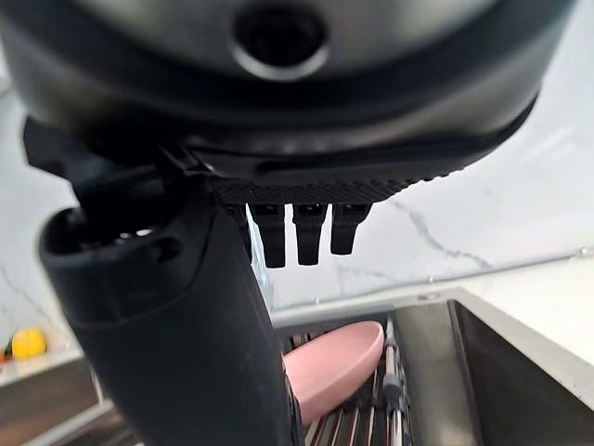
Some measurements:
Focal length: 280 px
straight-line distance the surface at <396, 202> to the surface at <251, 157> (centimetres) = 48.9
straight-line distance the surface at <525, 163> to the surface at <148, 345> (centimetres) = 55.7
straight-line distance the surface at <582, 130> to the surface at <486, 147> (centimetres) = 53.0
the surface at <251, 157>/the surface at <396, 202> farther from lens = surface at <396, 202>
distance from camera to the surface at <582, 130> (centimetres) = 40.4
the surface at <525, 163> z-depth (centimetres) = 43.2
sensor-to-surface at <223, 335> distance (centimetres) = 5.7
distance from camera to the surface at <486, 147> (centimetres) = 6.1
